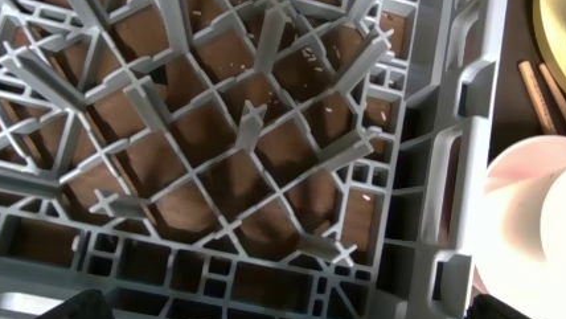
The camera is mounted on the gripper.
Work out how far the spot at <251, 69> is from the camera's viewpoint. In centimeters, please.
27.9 cm

what's the real distance the spot at <347, 130> to the spot at <319, 223>
In centimeters, please.
6.5 cm

Please determine whether the spot at <347, 130> is closer to the camera than the spot at <339, 250>.
no

Depth estimate for the spot at <319, 223>, please. In centimeters, please.
28.2 cm

Depth reading at the spot at <302, 238>? In centimeters, please.
27.3 cm

Which object has the greater depth, the spot at <526, 152> or the spot at <429, 289>?
the spot at <526, 152>

